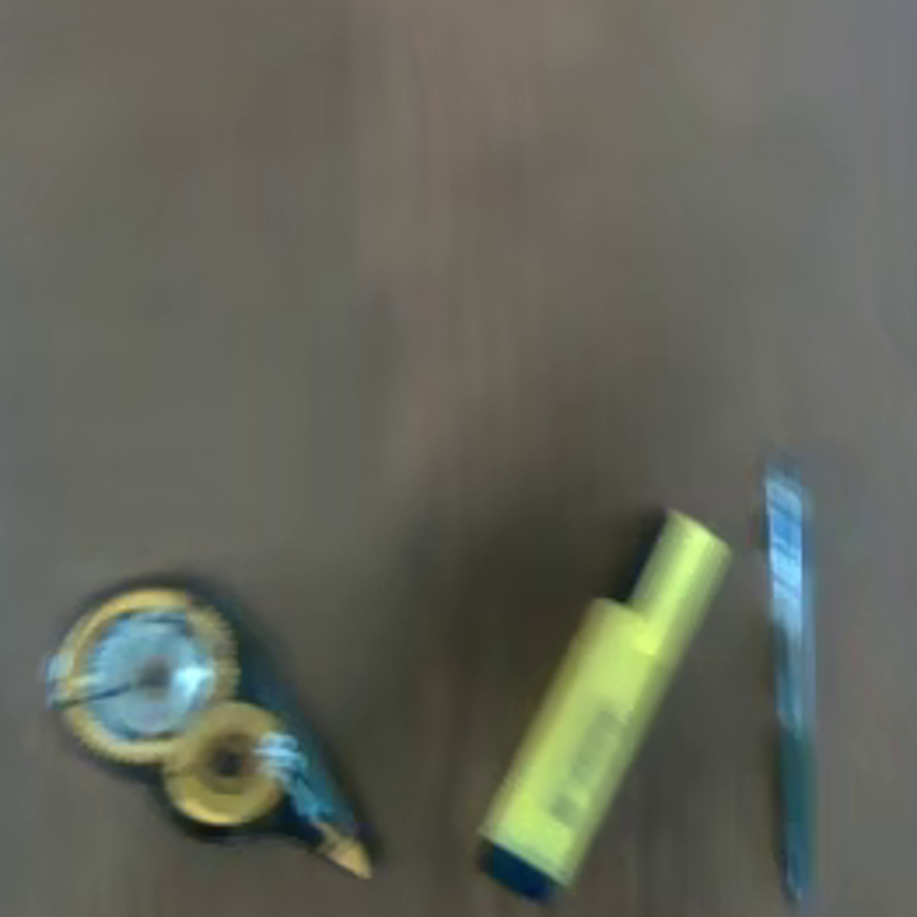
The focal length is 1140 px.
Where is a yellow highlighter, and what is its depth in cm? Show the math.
Position in the image: (638, 628)
Opposite edges: (509, 887), (692, 520)
Size in the image = sqrt((692 - 509)^2 + (887 - 520)^2) = 410 px
Physical size ≈ 11.7 cm
Distance = focal length * physical size / size in the image = 1140 * 11.7 / 410 = 32.5 cm
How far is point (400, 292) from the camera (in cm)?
30.9
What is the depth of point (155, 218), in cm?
28.0
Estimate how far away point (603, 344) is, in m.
0.338
